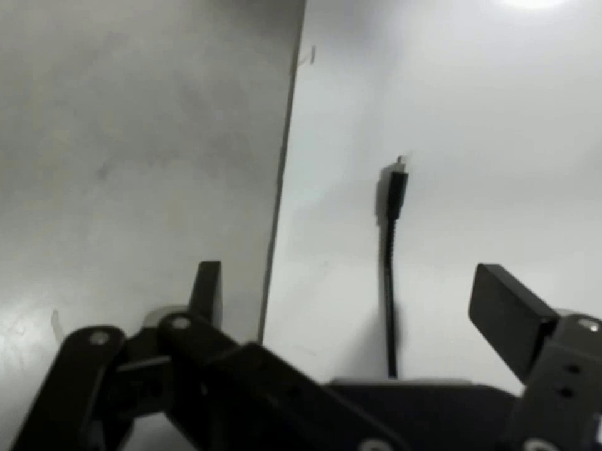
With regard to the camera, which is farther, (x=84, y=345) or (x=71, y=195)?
(x=71, y=195)

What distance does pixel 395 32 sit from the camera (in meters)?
0.20

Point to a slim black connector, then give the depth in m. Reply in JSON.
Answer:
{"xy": [397, 193], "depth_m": 0.196}

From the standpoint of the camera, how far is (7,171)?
0.667ft

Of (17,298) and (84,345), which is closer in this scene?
(84,345)

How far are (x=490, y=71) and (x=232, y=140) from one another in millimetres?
114

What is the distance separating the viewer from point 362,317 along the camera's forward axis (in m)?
0.21

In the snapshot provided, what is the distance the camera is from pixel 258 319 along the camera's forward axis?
209 mm

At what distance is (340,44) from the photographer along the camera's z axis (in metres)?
0.20

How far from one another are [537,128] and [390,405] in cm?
16.1

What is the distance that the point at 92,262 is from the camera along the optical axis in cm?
20.6

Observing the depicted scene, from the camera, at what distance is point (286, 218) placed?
0.20 m

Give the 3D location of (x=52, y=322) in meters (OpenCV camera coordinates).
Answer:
(-0.117, 0.046, 0.208)

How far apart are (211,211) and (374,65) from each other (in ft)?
0.31

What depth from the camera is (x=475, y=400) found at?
0.308ft

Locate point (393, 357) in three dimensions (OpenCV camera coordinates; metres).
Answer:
(0.040, 0.058, 0.204)

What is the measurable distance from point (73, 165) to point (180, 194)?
0.169 feet
